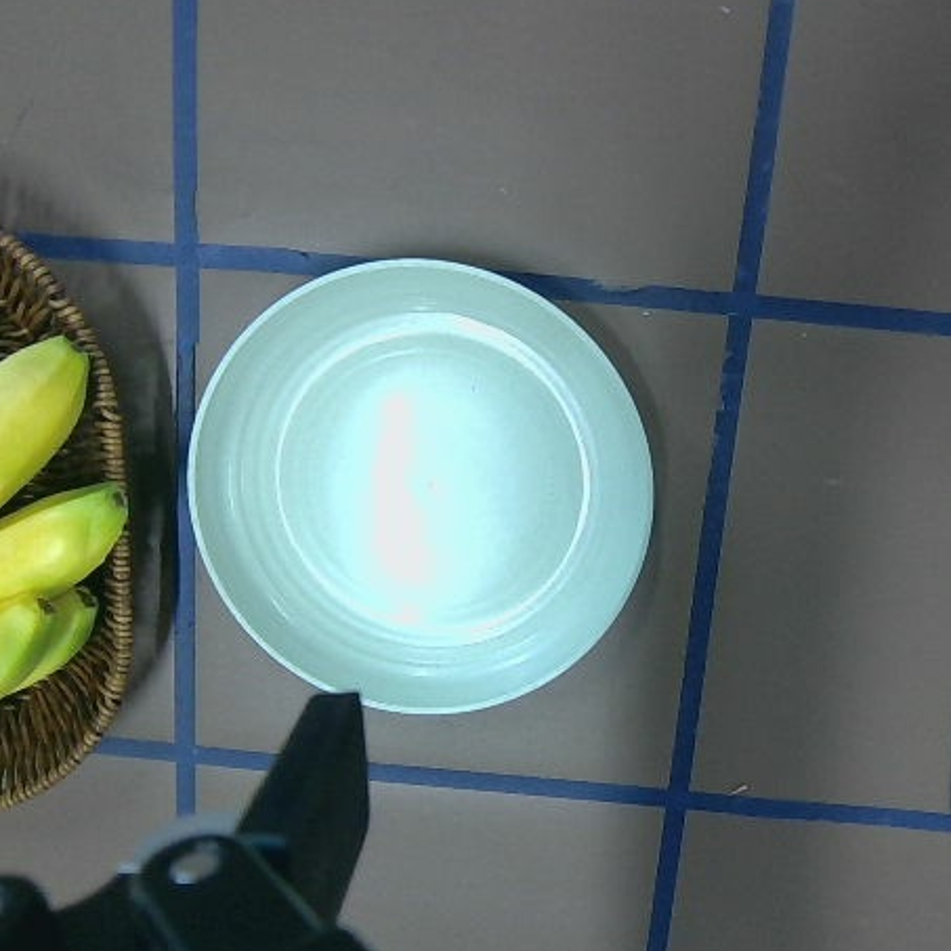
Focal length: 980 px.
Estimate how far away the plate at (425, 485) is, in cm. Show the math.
Real span ≈ 19.6 cm
Edge pixels: (189, 487), (651, 487)
Span in pixels = 651 − 189 = 462 px
Distance from the camera = focal length × real span / span in pixels = 980 × 19.6 / 462 = 41.6 cm
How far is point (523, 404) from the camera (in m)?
0.42
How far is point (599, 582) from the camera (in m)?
0.43
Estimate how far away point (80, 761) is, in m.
0.43
